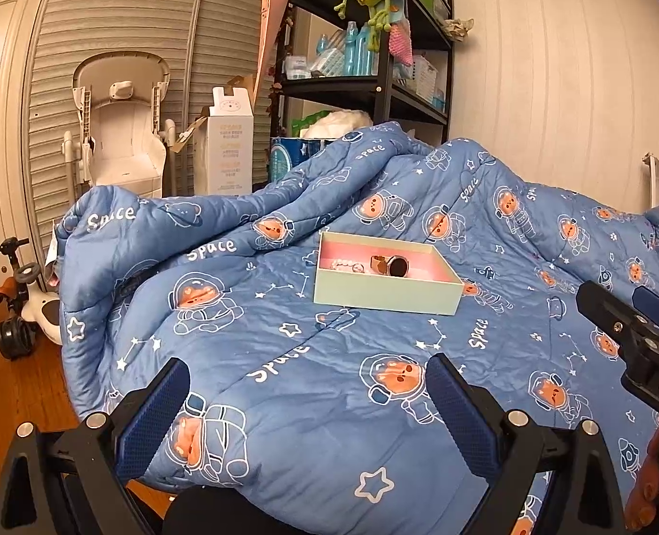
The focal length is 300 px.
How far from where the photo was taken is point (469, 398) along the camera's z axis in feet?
0.259

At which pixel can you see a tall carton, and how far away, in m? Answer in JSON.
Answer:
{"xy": [229, 151], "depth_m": 0.650}

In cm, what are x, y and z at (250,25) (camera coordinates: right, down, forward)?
(-45.9, -152.2, 134.1)

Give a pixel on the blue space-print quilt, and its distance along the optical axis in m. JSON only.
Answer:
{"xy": [290, 368], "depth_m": 0.255}

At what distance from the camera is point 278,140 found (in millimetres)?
743

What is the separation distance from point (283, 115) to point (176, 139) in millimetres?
966

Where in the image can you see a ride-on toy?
(19, 305)

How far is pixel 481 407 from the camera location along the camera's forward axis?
0.241 feet

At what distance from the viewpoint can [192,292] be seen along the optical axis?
0.325 meters

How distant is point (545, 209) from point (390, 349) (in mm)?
582

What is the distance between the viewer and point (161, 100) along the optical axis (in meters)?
1.046

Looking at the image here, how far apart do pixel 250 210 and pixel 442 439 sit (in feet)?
1.402

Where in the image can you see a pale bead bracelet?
(348,265)

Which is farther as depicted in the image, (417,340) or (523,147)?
(523,147)

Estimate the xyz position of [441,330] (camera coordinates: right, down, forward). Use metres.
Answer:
(0.142, 0.078, 0.349)

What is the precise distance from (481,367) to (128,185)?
1274mm

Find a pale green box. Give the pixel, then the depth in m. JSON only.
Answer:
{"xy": [386, 293], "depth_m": 0.370}

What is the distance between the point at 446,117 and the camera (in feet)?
4.307

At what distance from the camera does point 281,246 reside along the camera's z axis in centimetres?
49.9

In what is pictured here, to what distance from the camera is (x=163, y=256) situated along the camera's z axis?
13.59 inches

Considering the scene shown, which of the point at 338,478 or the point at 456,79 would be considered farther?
the point at 456,79

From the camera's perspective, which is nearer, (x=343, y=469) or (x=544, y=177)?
(x=343, y=469)

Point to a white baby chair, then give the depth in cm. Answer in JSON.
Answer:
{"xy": [123, 127], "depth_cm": 100.9}
